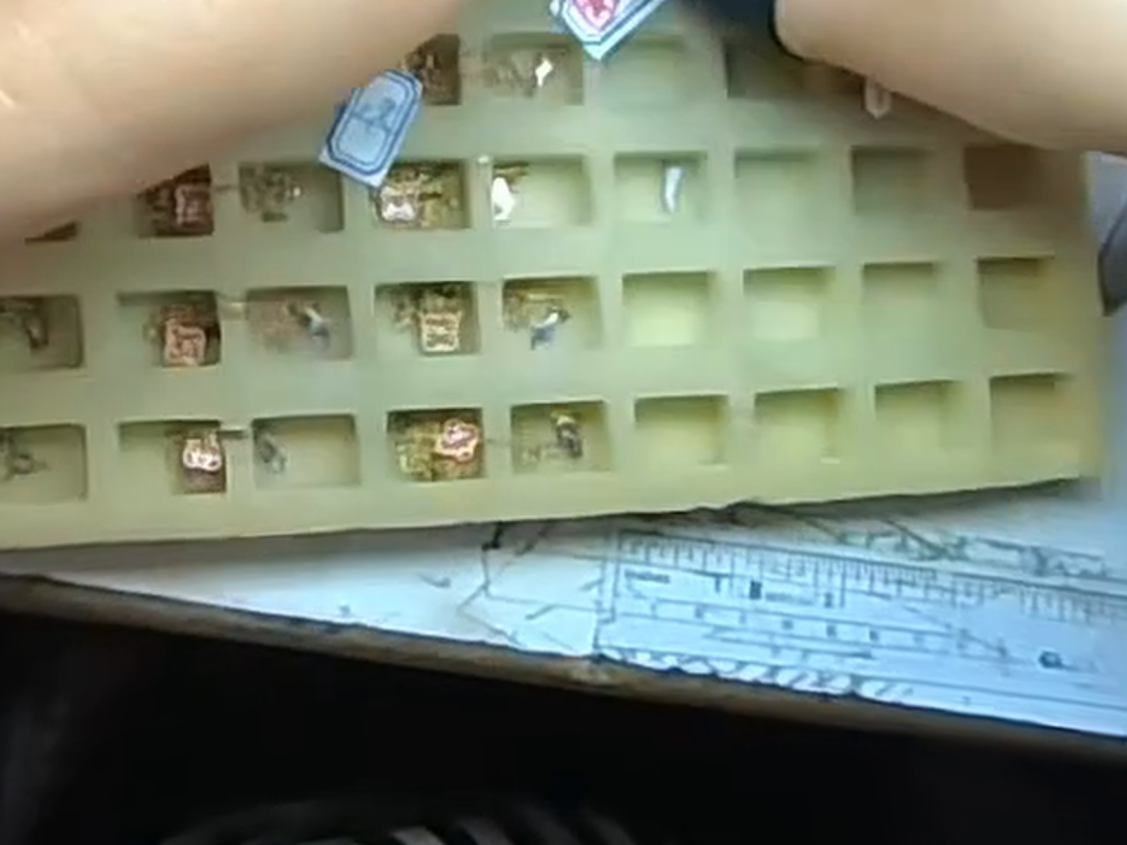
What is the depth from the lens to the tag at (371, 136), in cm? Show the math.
Opposite edges: (404, 69), (349, 179)
Real size across the line of sight ≈ 2.5 cm
Size in the image = √((404 - 349)² + (179 - 69)²) = 123 px
Focal length ≈ 1350 px
Distance from the camera = focal length × real size / size in the image = 1350 × 2.5 / 123 = 27.4 cm
